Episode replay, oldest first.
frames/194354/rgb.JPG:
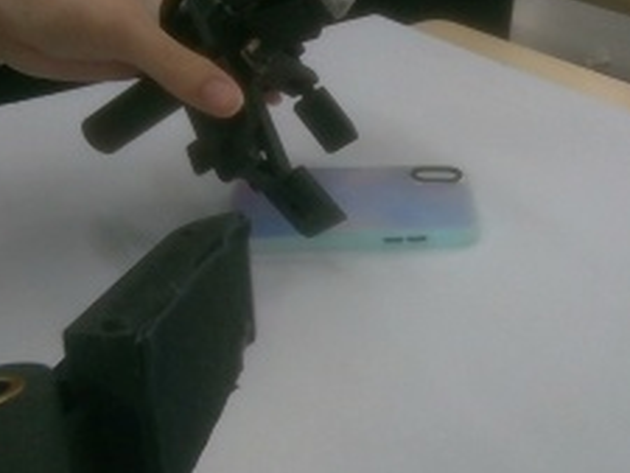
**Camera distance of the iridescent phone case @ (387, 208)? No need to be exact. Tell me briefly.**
About 367 mm.

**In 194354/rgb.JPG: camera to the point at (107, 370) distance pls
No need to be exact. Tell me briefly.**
About 69 mm from the camera.

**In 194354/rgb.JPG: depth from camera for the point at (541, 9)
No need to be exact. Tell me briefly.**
Estimated at 2640 mm.

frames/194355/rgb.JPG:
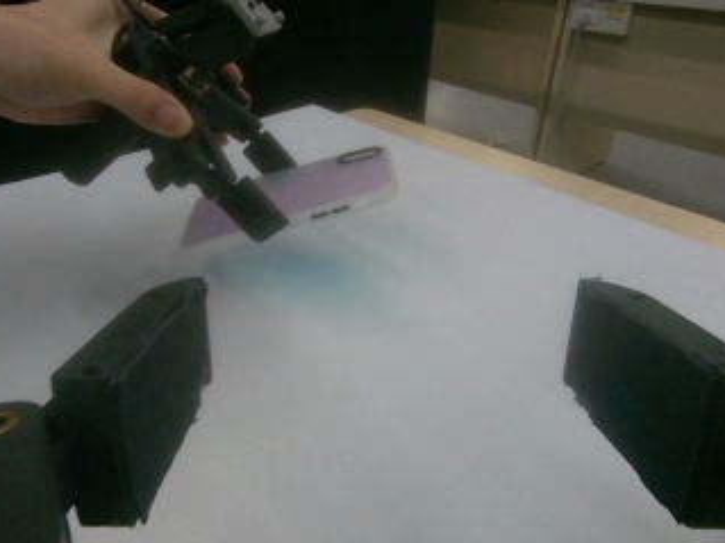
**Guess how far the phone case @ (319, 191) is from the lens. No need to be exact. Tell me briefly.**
About 311 mm.

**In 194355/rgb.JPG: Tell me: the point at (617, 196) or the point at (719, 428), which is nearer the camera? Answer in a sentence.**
The point at (719, 428) is nearer the lens.

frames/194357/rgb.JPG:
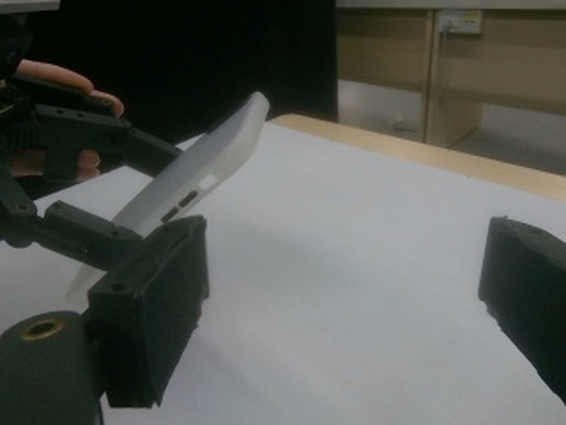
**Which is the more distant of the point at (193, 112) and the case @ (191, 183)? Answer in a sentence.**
That's the point at (193, 112).

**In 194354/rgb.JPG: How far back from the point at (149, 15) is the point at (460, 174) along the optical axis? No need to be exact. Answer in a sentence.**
The point at (460, 174) sits 111 mm further back.

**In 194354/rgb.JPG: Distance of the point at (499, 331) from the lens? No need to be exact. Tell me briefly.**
Approximately 279 mm.

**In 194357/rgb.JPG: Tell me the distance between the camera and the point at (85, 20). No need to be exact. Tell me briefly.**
Around 1097 mm.

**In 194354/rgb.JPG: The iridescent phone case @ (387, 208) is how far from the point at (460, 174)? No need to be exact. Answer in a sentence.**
My estimate is 61 mm.

